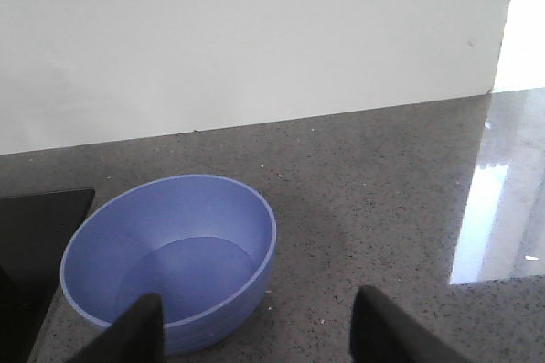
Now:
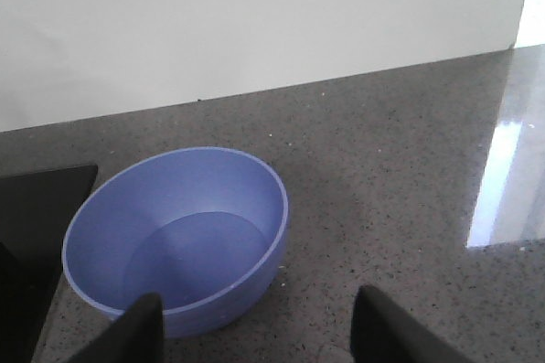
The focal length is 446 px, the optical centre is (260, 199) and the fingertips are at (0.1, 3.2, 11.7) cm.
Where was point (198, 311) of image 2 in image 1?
[189, 327]
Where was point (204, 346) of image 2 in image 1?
out of view
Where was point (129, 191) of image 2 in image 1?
[126, 214]
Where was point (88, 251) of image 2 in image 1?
[85, 269]
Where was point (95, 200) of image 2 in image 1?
[94, 221]
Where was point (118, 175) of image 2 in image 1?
[116, 198]
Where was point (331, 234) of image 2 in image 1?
[316, 262]
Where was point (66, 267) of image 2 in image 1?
[63, 282]
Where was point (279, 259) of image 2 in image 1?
[266, 283]
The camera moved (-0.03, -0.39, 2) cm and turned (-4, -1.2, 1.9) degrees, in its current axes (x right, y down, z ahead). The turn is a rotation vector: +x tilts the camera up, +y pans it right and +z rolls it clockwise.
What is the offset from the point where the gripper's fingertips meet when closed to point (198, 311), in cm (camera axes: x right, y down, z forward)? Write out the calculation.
Same point in image 1: (189, 327)
Lens distortion: small
Without the rotation = (189, 327) rotated by (4, 1.2, -1.9) degrees = (203, 296)
Shift in y = 296 − 311 = -15 px
Pixels from centre = 296 − 199 = 97 px
Depth = (focal length × move down − pixels from centre × move ahead) / shift = (446 × (-0.39) − 97 × 2) / (-15) = (-173.94 − 194) / (-15) = -367.94 / (-15) = 24.5 cm
Right of the camera = (x − centre x) × depth / focal length = (198 − 260) × 24.5 / 446 = -3.4 cm
Down from the camera = (y − centre y) × depth / focal length = (311 − 199) × 24.5 / 446 = 6.2 cm
Offset = (right, down, depth) − fingertips = (-3.4, 6.2, 24.5) − (0.1, 3.2, 11.7) = (-3.5, 3.0, 12.8) cm
Between the fingers? no
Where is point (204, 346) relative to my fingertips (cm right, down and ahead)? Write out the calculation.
Same point in image 1: out of view, so can't triangulate
Depth ≈ 30.4 cm
Right of the camera = (x − centre x) × depth / focal length = (204 − 260) × 30.4 / 446 = -3.8 cm
Down from the camera = (y − centre y) × depth / focal length = (346 − 199) × 30.4 / 446 = 10.0 cm
Offset = (right, down, depth) − fingertips = (-3.8, 10.0, 30.4) − (0.1, 3.2, 11.7) = (-3.9, 6.8, 18.7) cm
Between the fingers? no
